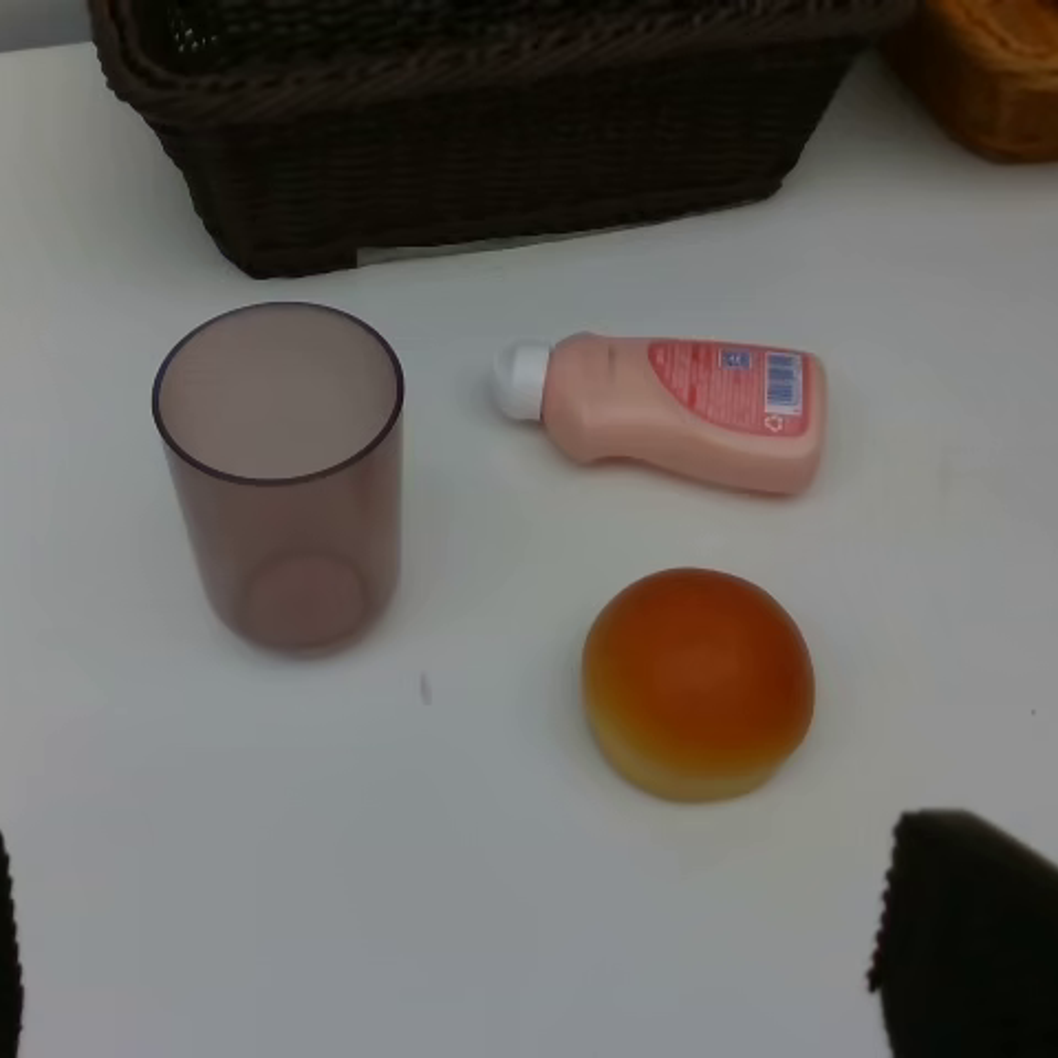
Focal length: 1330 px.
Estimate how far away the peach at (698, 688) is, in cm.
39.0
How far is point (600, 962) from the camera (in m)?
0.371
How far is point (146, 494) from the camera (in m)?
0.468
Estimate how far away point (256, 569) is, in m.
0.379
